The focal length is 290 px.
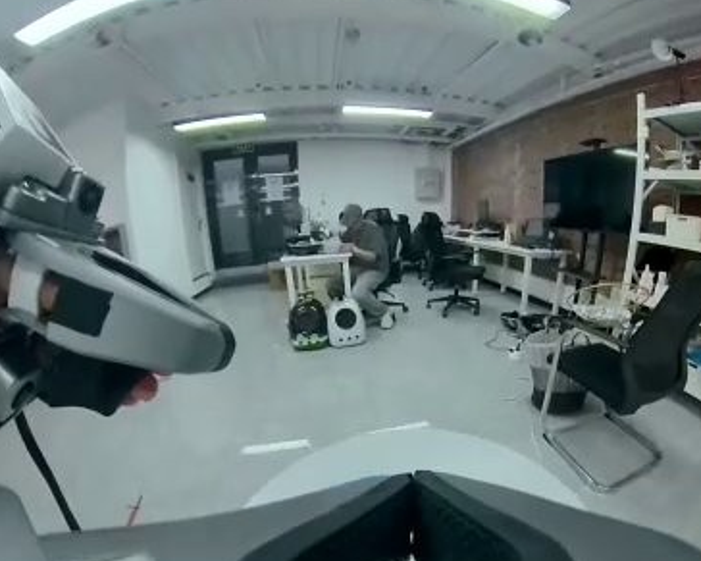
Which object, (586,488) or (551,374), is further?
(551,374)

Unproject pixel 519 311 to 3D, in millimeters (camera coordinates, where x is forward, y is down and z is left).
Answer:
(2758, 287, -1783)

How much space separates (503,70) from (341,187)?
9.913 feet

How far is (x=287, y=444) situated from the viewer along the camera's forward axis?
4.332ft

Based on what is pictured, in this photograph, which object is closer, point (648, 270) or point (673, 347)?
point (673, 347)

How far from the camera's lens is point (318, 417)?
1.50 metres

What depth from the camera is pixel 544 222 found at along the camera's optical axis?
2.46m

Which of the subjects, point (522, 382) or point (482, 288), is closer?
point (522, 382)

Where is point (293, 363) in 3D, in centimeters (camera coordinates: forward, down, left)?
(216.3, 60.8, 44.0)

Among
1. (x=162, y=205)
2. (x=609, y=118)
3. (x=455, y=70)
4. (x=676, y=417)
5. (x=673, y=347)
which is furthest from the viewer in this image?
(x=162, y=205)

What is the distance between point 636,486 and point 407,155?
5256mm

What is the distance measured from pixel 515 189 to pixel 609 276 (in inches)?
71.53

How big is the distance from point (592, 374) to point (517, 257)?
9.150 ft

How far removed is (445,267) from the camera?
116.80 inches

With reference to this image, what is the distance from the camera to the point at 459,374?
1.73 meters

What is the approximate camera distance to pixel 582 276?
1.98 metres

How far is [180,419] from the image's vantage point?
1.59 meters

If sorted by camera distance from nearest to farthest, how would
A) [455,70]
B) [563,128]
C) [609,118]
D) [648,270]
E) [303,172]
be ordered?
[648,270], [609,118], [563,128], [455,70], [303,172]

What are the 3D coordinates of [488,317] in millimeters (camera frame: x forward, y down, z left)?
(2699, 344, -1377)

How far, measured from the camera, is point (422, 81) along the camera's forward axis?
3.25m

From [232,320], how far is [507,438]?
300.0cm

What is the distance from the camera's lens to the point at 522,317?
2.27 metres

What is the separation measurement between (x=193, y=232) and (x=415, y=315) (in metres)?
3.70
